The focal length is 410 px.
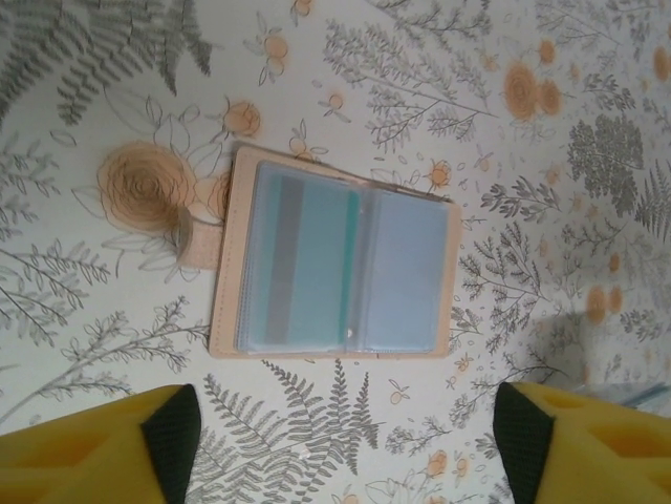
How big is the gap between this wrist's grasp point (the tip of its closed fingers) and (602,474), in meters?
0.05

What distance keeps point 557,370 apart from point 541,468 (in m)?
0.33

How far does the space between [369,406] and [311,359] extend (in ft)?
0.17

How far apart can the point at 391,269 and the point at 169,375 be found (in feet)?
0.44

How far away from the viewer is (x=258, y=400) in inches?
8.28

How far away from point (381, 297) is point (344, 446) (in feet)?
0.30

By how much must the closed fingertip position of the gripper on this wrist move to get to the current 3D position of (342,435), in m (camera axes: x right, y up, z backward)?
(0.000, -0.073, -0.145)

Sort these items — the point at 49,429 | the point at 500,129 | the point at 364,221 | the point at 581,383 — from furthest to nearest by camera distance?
the point at 581,383
the point at 500,129
the point at 364,221
the point at 49,429

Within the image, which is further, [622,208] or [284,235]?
[622,208]

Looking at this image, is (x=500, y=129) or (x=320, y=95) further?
(x=500, y=129)

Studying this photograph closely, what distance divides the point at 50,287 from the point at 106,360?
0.124ft

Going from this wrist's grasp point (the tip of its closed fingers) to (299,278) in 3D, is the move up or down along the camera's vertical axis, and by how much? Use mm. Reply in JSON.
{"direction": "up", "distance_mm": 21}

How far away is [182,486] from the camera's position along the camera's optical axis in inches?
3.38

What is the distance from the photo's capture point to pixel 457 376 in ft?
0.96

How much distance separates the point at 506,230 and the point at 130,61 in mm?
272

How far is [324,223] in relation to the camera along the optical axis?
0.22m

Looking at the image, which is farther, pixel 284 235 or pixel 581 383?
pixel 581 383

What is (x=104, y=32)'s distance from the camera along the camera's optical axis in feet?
0.56

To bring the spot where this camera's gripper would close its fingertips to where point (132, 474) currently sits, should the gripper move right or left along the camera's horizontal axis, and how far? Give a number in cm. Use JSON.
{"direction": "left", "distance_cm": 3.6}

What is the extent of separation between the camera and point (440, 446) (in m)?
0.28

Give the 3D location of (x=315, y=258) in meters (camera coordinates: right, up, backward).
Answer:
(-0.013, -0.003, -0.220)

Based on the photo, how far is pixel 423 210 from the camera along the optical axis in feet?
0.86

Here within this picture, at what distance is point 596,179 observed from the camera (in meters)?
0.39

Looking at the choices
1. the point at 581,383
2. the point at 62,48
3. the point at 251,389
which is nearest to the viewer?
the point at 62,48

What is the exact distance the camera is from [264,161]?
210 millimetres

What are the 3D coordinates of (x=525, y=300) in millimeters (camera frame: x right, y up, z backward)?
(153, -39, -334)

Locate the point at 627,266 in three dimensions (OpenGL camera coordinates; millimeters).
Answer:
(308, -14, -432)
